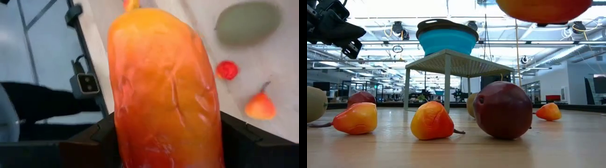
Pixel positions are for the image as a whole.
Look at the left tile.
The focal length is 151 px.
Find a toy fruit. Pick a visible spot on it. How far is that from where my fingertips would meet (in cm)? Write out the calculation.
Where the fingertips would meet: at (164, 110), depth ≈ 10.9 cm
Toy fruit: at (163, 88), depth ≈ 6.1 cm
Ahead = object depth − fingertip depth = 6.1 − 10.9 = -4.8 cm
Right of the fingertips ≈ -0.5 cm
Down from the fingertips ≈ -1.7 cm
Total distance = √(ahead² + right² + down²) = √((-4.8)² + (-0.5)² + (-1.7)²) = 5.1 cm
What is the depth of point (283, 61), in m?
0.198
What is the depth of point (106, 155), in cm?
6.4
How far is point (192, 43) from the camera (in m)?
0.066
